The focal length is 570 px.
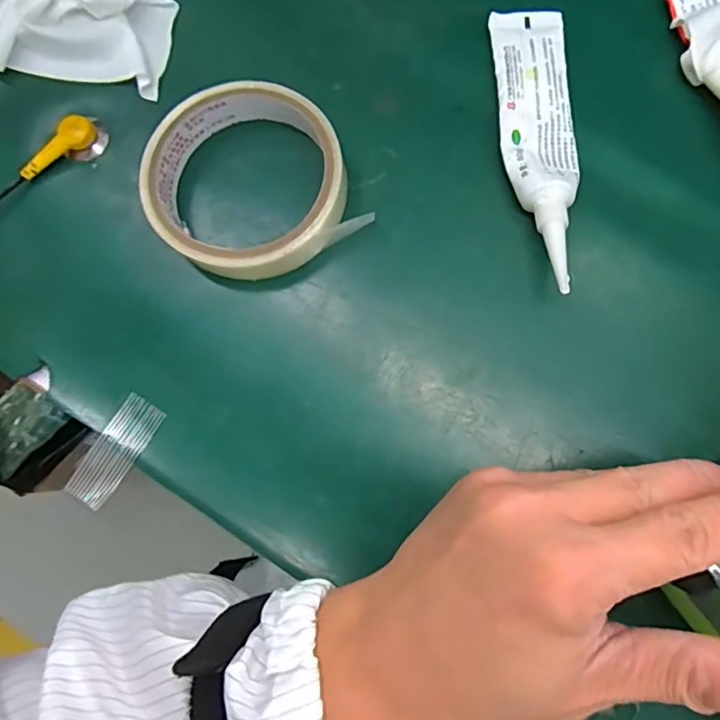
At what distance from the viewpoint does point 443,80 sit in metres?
0.283

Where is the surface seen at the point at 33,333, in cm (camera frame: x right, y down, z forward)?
(-15.1, -1.4, 29.2)

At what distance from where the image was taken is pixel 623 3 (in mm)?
271

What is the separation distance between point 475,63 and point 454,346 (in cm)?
14.9

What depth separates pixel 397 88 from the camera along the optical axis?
0.285 meters

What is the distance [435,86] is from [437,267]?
98 mm

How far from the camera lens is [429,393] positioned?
0.851 feet

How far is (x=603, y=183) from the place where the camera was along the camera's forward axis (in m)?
0.262

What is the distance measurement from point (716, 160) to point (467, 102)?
130mm

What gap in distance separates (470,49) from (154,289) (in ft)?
0.660

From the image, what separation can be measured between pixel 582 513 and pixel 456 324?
115 mm

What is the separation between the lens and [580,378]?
9.93 inches

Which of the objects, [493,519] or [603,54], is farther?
[603,54]

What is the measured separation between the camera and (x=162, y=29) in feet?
1.002

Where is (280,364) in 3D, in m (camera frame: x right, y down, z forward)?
(-0.034, 0.001, 0.268)

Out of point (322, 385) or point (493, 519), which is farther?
point (322, 385)

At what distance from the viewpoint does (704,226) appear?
0.839 feet

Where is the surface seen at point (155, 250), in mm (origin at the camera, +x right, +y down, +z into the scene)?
(-97, -54, 289)

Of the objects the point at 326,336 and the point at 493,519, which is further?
the point at 326,336

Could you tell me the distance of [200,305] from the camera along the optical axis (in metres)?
0.282

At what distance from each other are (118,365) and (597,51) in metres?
0.283
